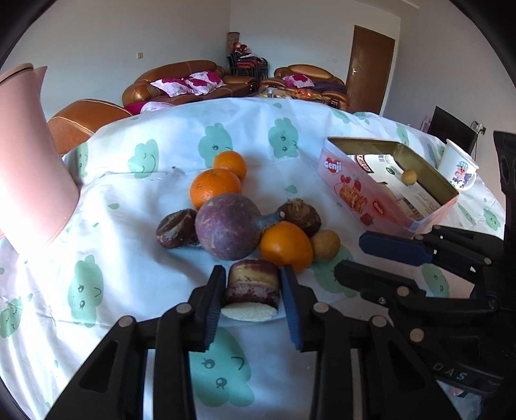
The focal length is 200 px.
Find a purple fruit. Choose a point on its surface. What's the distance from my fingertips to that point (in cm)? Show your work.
Where the fingertips would meet: at (252, 272), depth ≈ 13.1 cm
Purple fruit: at (230, 223), depth ≈ 12.1 cm
Forward = object depth - fingertip depth = 12.1 - 13.1 = -1.0 cm
Right of the fingertips ≈ -1.3 cm
Down from the fingertips ≈ -3.3 cm
Distance = √(forward² + right² + down²) = √((-1.0)² + (-1.3)² + (-3.3)²) = 3.7 cm
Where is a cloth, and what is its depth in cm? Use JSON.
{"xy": [106, 268], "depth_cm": 12.8}
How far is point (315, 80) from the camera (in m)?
2.83
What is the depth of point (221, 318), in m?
0.12
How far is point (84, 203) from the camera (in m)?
0.18
